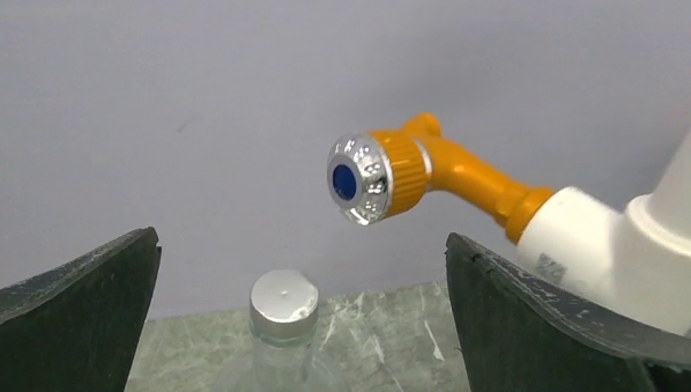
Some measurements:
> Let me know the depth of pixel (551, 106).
The camera is 48.4 centimeters from pixel (551, 106).
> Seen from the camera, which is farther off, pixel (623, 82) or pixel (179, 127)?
Looks like pixel (623, 82).
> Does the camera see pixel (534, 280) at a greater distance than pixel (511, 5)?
No.
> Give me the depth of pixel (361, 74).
41.4 centimeters or so.
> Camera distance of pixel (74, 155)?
Depth: 38.8 centimeters.
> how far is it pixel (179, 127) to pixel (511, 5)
Approximately 28.9 centimeters.
